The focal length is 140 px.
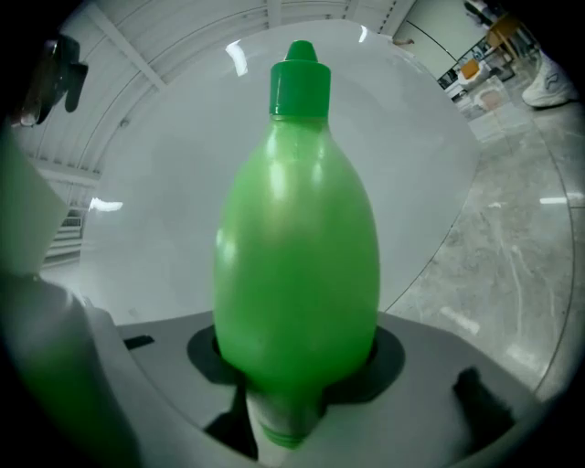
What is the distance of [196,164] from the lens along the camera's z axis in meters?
0.33

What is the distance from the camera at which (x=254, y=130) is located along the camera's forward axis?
342mm

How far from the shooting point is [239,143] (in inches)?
13.30

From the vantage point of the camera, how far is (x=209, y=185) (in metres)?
0.34

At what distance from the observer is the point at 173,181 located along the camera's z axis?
318 millimetres

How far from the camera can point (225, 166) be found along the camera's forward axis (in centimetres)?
33.6
